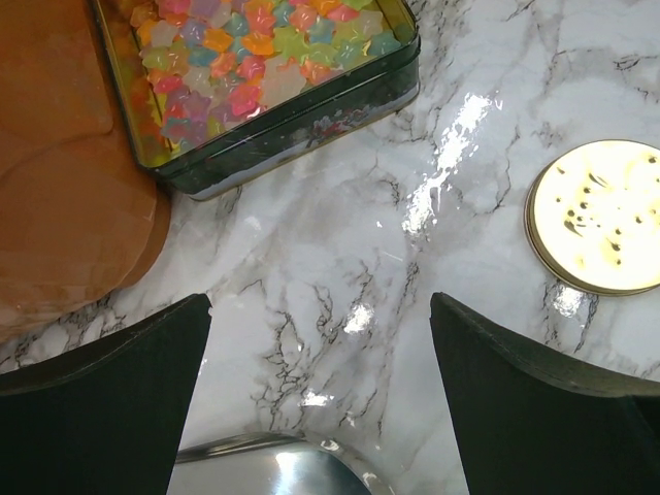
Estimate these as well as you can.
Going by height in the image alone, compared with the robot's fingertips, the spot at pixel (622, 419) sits lower.
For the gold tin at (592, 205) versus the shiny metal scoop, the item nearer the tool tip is the shiny metal scoop.
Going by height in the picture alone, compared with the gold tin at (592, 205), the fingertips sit lower.
